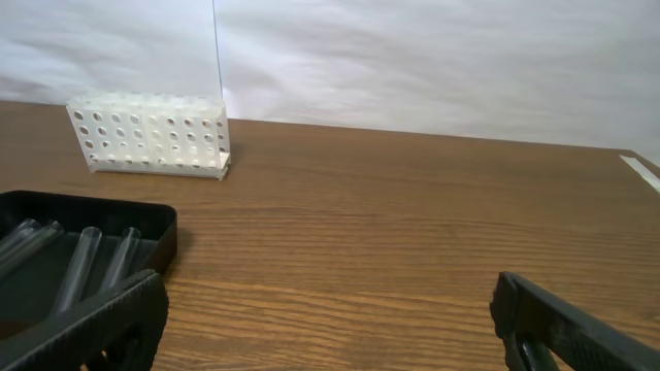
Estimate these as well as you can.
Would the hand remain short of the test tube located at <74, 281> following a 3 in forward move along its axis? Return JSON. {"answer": true}
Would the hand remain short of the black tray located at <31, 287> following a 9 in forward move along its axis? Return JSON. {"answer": false}
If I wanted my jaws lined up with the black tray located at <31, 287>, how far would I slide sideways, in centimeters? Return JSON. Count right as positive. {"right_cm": -25.9}
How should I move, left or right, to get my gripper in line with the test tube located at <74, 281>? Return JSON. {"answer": "left"}
